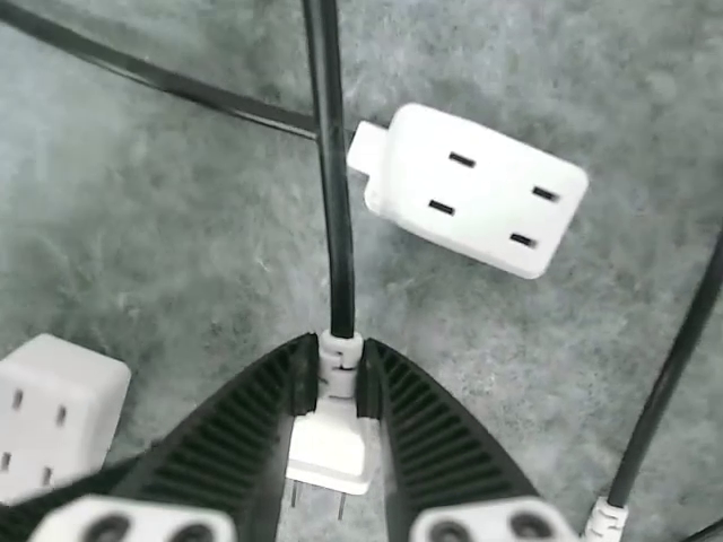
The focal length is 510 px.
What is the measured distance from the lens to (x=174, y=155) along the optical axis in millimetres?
152

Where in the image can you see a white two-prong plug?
(330, 439)

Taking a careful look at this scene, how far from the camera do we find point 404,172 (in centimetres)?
13.6

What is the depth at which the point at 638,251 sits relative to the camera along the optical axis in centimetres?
15.4

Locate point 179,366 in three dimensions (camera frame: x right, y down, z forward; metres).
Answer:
(-0.058, 0.033, 0.168)

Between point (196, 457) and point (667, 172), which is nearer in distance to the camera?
point (196, 457)

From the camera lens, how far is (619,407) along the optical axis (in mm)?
166

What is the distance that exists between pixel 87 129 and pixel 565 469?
0.185 m

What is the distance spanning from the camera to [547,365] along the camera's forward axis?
0.536ft

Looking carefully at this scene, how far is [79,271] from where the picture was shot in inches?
6.37

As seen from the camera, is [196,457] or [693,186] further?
[693,186]

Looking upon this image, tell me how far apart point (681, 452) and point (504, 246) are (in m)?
0.101

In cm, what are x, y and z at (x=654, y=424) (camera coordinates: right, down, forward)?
(9.7, 5.1, 16.7)

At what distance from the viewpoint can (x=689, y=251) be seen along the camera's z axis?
153 mm

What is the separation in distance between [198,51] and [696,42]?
0.137m

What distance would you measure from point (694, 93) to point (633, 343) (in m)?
0.075

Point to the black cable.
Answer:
(328, 168)

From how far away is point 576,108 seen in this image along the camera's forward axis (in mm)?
145

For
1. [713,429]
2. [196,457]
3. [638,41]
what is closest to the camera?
[196,457]
